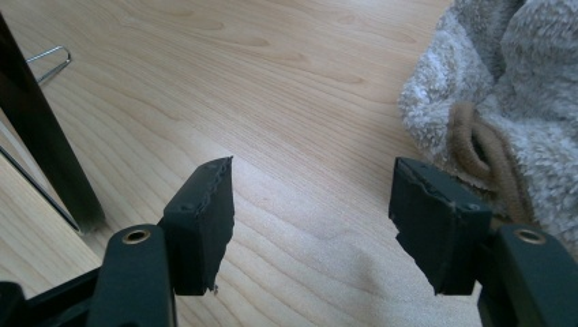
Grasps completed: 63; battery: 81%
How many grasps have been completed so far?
63 grasps
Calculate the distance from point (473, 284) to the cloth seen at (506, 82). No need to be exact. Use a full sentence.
The vector from point (473, 284) to the cloth seen at (506, 82) has a length of 13 centimetres.
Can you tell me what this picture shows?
Two dark gripper fingers reach over a light wood-grain surface, with a fluffy grey cloth on the right and a dark upright piece and a bit of bent wire on the left.
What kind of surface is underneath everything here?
A light wood-grain surface
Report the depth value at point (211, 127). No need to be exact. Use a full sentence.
Relative to the camera, point (211, 127) sits at a depth of 19 centimetres.
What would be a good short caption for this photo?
Open gripper beside a fluffy grey cloth
